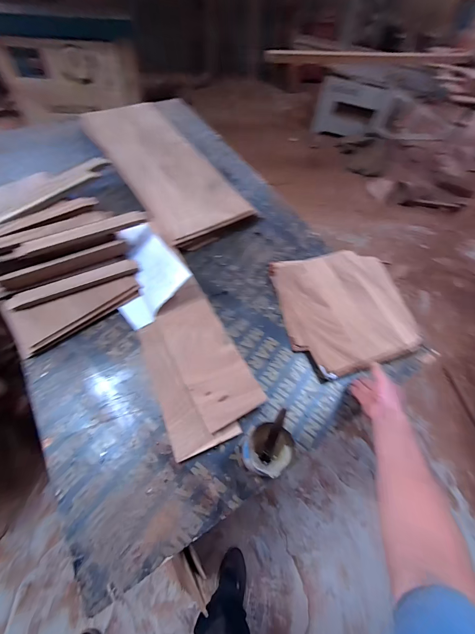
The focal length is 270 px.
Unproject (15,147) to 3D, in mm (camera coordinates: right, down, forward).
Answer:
(-864, -659, 1037)

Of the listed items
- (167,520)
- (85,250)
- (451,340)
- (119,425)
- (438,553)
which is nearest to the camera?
(438,553)

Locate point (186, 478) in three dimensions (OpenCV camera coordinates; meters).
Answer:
(-0.100, 0.314, 0.520)

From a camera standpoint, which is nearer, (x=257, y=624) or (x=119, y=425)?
(x=119, y=425)

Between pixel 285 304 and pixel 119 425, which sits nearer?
pixel 119 425

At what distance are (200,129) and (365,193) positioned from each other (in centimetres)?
162.3

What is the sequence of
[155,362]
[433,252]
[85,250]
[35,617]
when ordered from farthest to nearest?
[433,252] → [35,617] → [85,250] → [155,362]

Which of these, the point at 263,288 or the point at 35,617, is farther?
the point at 35,617

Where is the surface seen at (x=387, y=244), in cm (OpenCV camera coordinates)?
(121.9, -59.3, 217.4)

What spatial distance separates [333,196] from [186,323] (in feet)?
6.775

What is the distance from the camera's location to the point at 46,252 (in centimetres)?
66.4

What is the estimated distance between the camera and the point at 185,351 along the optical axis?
0.635m

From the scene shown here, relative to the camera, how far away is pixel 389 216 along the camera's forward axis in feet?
7.204

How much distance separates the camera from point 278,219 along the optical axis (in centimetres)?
91.3

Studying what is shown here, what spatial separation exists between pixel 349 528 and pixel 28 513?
1.274 meters

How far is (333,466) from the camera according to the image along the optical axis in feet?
4.013

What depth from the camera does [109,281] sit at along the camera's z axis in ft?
2.389

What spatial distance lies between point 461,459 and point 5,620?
6.241ft

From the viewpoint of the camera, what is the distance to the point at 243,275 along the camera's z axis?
791 millimetres

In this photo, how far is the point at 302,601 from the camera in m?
0.975

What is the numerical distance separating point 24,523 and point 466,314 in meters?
2.465

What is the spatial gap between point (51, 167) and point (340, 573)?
6.311 ft

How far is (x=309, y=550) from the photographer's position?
1.074 metres
